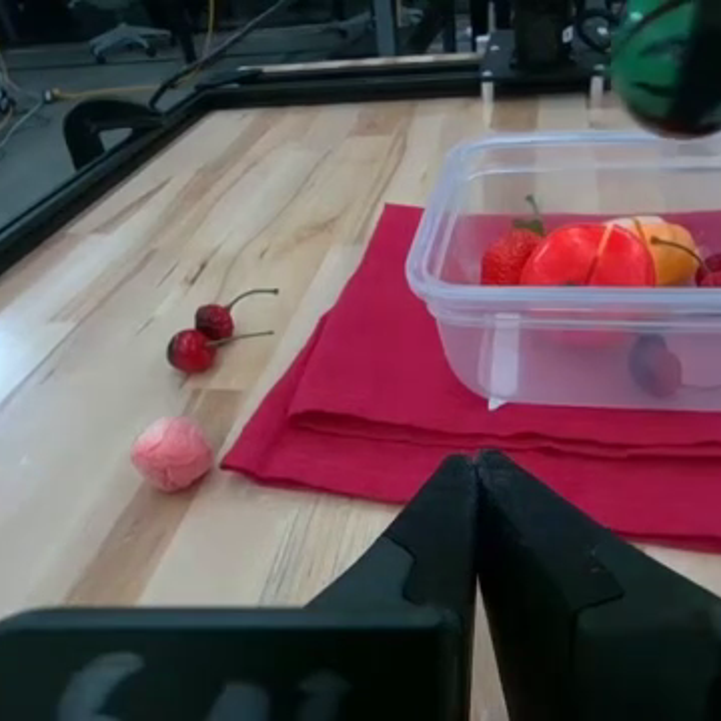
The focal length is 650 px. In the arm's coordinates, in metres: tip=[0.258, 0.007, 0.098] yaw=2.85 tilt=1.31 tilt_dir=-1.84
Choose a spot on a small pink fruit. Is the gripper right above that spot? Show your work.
Small pink fruit: pixel (173, 451)
Going straight down, the gripper lands: below the image
Error right in the image ≈ -0.113 m
Error up in the image ≈ 0.114 m
Image right, in the arm's axes = (cos(yaw), sin(yaw)) = (cos(2.85), sin(2.85)) = (-0.958, 0.287)
Image up, in the arm's axes = (-sin(yaw), cos(yaw)) = (-0.287, -0.958)
Move = error right · image right + error up · image up = -0.113 · (-0.958, 0.287) + 0.114 · (-0.287, -0.958) = (0.076, -0.142) m
Target = tip + move = (0.258, 0.007) + (0.076, -0.142) = (0.334, -0.135) m
Distance to move = √(0.076² + (-0.142)²) = 0.161 m
Lined up (within 0.02 m)? 0.161 ≥ 0.02, so no
